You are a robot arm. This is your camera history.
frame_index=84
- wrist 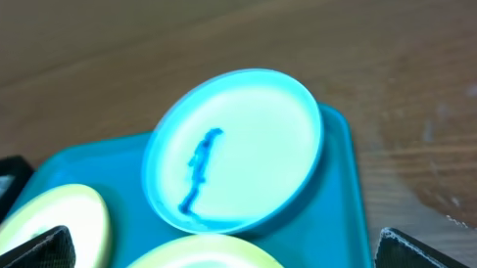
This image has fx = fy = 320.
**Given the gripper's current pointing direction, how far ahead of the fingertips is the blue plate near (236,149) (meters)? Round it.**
Approximately 0.22 m.

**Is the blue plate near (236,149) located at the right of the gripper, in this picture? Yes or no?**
Yes.

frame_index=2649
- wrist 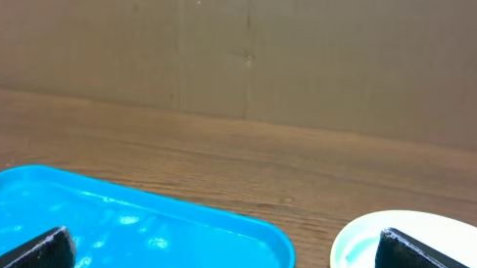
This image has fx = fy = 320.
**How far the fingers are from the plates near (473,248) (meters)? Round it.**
Estimated at 0.34 m.

